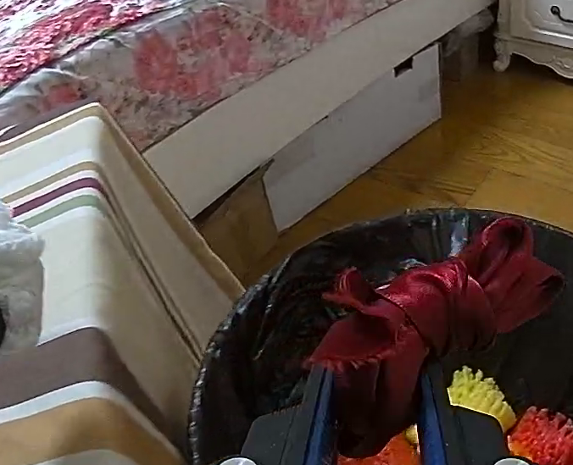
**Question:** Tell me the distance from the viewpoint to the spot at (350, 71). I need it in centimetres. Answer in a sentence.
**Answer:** Measured from the camera, the spot at (350, 71) is 112.4 cm away.

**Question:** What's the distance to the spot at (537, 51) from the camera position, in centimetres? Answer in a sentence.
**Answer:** The distance from the camera to the spot at (537, 51) comes out to 149.8 cm.

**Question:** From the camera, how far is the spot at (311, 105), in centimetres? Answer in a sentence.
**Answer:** Looking through the camera, the spot at (311, 105) is about 107.3 cm away.

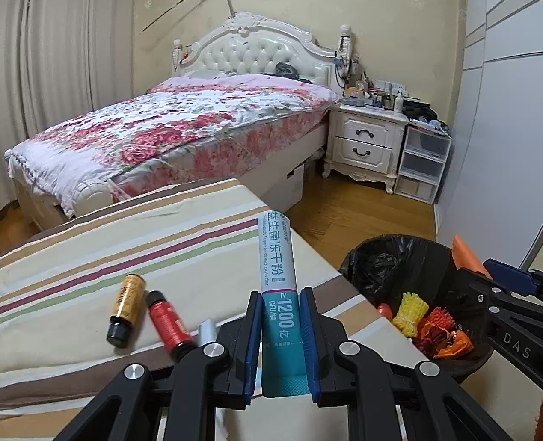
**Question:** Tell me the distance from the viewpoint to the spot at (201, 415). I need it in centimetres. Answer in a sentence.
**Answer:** Measured from the camera, the spot at (201, 415) is 4.9 cm away.

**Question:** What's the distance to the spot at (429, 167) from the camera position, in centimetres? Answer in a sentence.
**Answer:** The distance from the camera to the spot at (429, 167) comes out to 155.7 cm.

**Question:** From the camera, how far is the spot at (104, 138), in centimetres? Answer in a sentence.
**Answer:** Looking through the camera, the spot at (104, 138) is about 69.2 cm away.

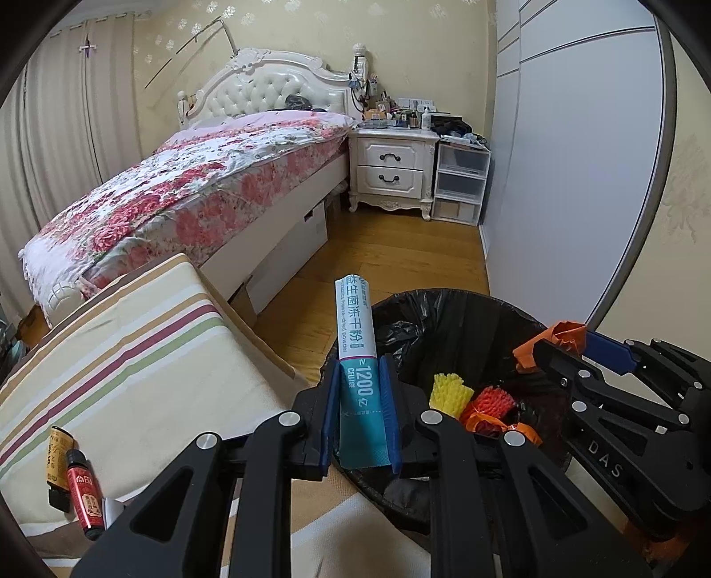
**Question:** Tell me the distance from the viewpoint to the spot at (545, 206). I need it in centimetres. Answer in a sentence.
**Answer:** Measured from the camera, the spot at (545, 206) is 59.4 cm away.

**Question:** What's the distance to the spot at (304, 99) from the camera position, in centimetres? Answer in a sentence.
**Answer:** The distance from the camera to the spot at (304, 99) comes out to 155.0 cm.

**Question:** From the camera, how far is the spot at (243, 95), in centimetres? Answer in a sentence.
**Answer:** Looking through the camera, the spot at (243, 95) is about 161.5 cm away.

